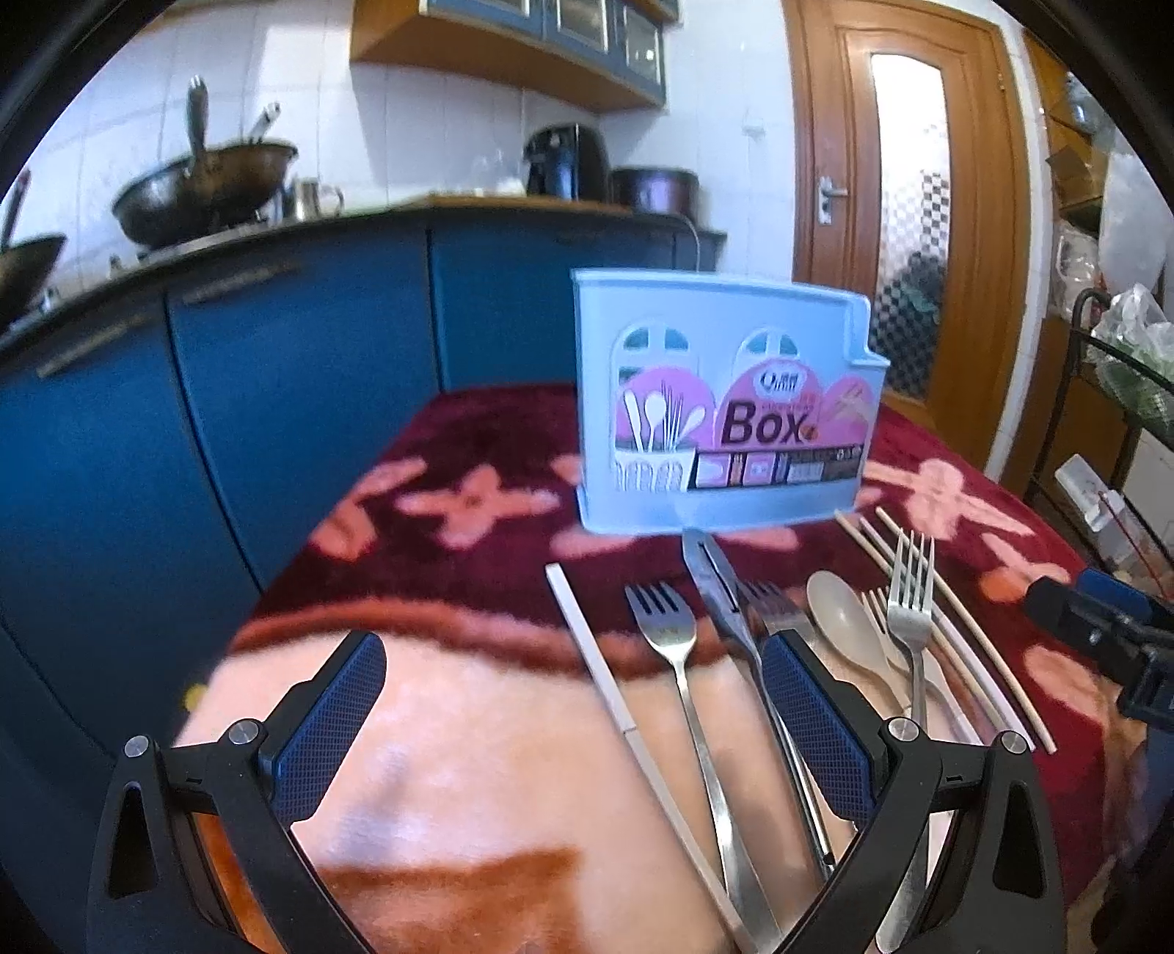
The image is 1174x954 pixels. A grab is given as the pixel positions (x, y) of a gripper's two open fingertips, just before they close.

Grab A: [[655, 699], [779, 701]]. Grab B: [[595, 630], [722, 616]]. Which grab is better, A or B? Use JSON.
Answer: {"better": "B", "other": "slips"}

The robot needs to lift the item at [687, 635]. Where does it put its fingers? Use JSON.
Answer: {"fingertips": [[610, 643], [717, 630]]}

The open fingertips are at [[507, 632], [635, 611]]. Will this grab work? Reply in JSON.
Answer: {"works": false, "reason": "blocked"}

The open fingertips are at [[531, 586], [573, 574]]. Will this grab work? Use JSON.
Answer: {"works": true}

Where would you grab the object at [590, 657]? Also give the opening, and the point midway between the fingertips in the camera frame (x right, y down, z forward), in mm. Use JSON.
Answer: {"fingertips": [[556, 651], [613, 641]], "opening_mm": 23, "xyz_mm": [3, 57, 174]}

